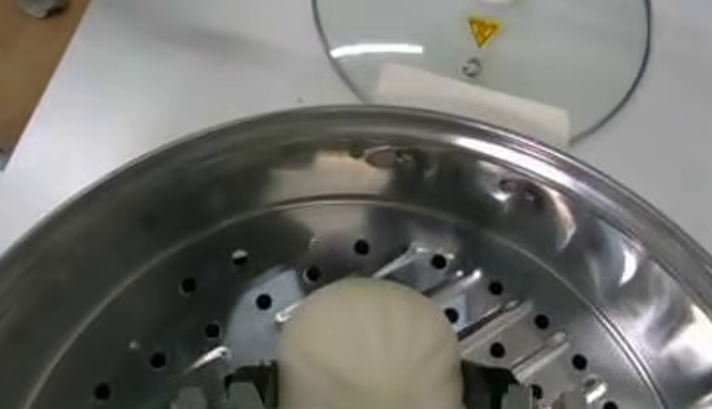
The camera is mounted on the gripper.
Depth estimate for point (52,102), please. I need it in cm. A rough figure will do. Looks like 44 centimetres.
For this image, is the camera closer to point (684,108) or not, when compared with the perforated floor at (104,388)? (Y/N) N
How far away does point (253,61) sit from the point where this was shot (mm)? Somewhere near 465 millimetres.
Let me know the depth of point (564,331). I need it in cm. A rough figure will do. I'd estimate 26 centimetres.
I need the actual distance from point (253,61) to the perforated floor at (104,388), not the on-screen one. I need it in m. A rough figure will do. ~0.30 metres
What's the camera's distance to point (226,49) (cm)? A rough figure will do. The depth is 47 centimetres.
